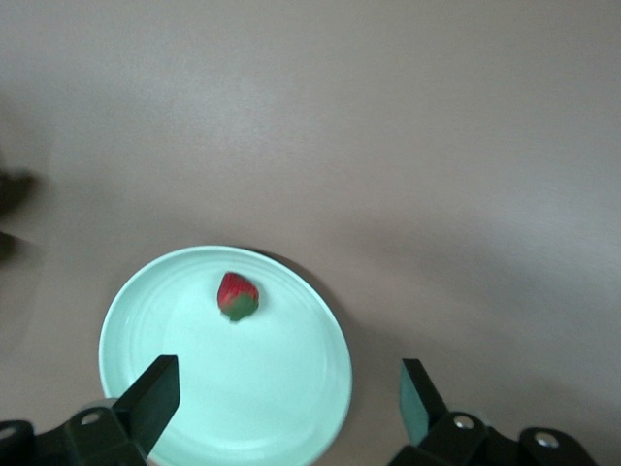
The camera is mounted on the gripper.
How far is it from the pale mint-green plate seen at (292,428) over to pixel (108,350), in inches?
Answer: roughly 6.3 inches
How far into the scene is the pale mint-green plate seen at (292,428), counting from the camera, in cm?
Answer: Its depth is about 30.8 centimeters.
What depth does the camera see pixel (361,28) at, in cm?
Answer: Approximately 26.5 centimeters.
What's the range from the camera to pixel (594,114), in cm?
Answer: The camera is 26.0 centimeters from pixel (594,114).
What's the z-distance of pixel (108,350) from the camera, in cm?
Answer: The camera is 29.7 centimeters from pixel (108,350).
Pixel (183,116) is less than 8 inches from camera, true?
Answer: nope
